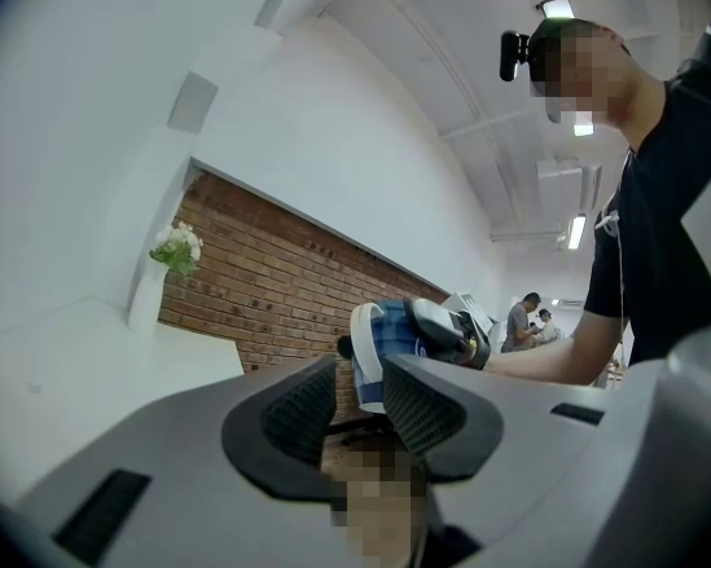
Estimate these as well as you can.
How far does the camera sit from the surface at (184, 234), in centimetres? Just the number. 44.9
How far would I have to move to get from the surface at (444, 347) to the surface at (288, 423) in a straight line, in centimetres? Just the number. 15.1
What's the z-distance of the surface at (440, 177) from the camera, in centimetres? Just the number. 165.2
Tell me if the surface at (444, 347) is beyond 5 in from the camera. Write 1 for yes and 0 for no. 1
